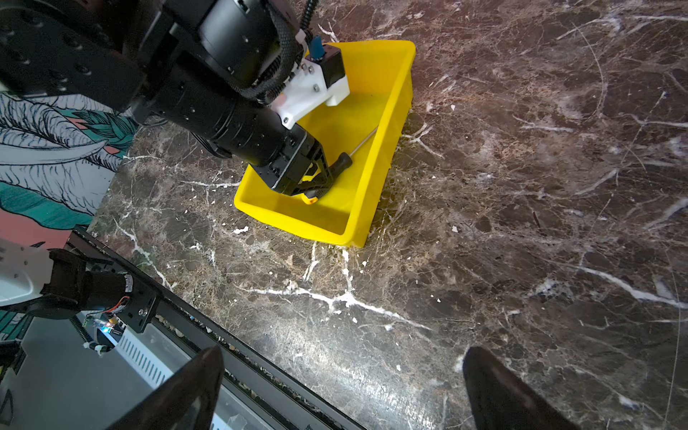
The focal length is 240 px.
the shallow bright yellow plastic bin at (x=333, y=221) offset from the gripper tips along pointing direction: 24.4 centimetres
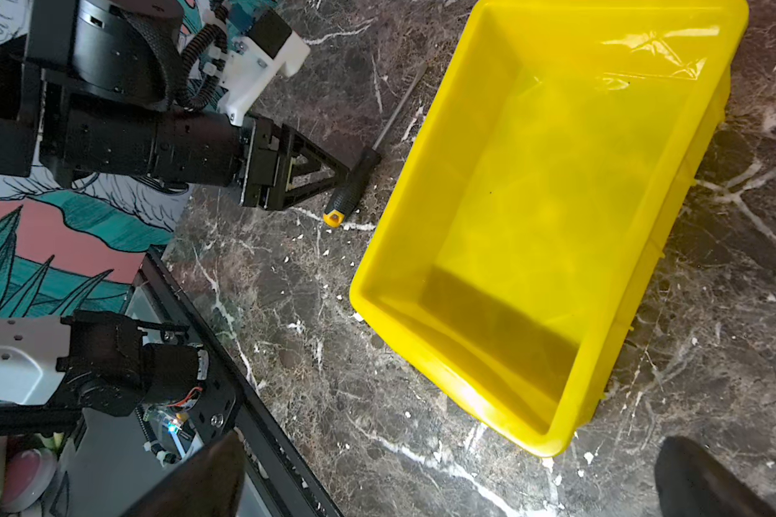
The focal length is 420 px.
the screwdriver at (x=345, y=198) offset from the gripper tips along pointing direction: 33.5 centimetres
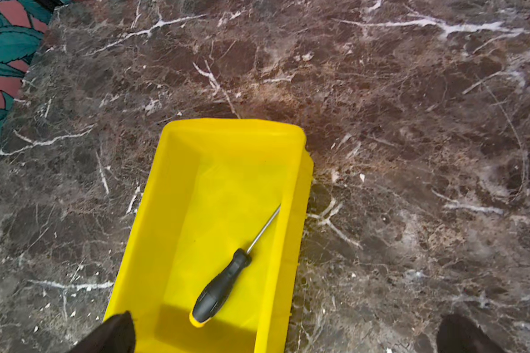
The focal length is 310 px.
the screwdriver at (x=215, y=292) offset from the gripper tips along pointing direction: 16.7 centimetres
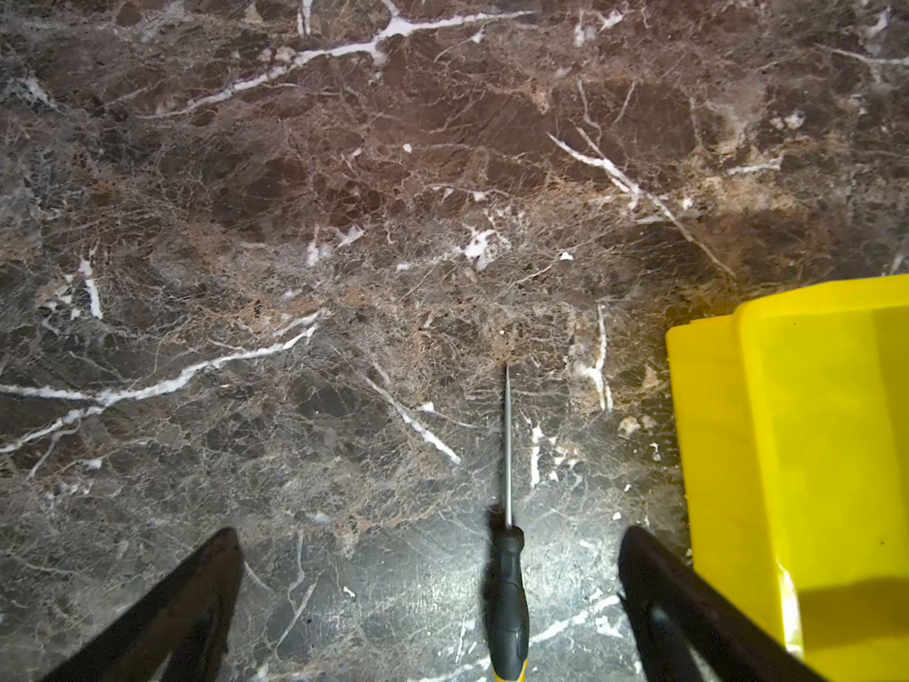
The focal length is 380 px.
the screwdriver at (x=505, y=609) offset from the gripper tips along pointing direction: 7.8 centimetres
